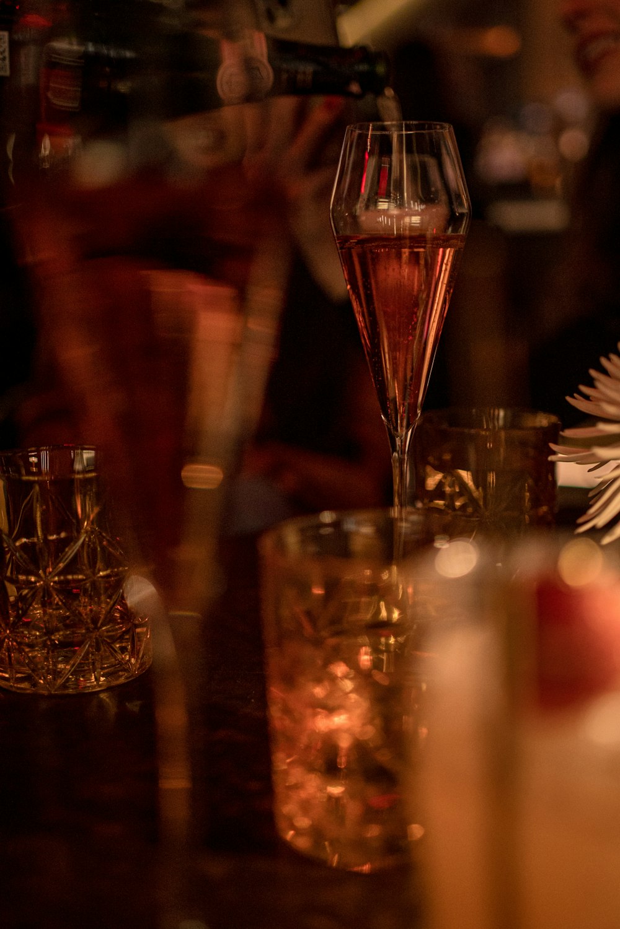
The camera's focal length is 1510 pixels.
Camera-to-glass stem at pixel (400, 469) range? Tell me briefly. About 0.790 meters from the camera.
